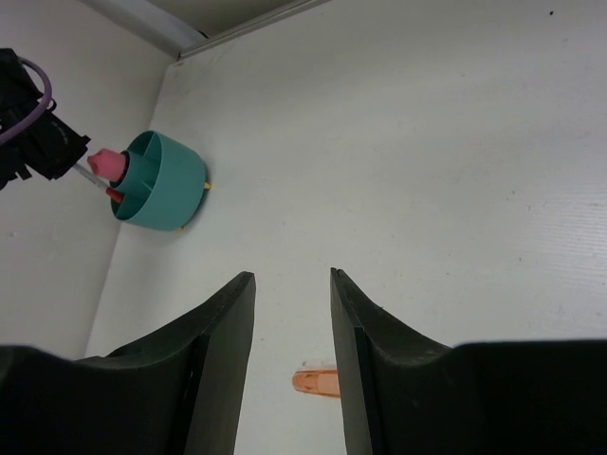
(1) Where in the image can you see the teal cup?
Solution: <171, 194>
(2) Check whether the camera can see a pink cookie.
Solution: nope
